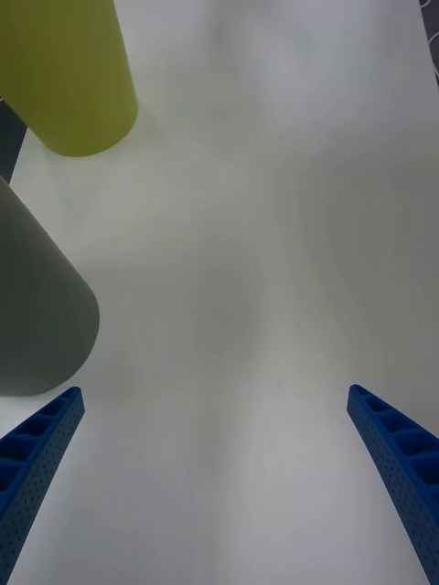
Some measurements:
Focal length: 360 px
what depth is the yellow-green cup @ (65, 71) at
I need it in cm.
Approximately 39.3 cm
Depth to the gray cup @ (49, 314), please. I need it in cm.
Approximately 31.0 cm
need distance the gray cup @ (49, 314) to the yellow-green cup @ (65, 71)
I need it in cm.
Approximately 27.8 cm
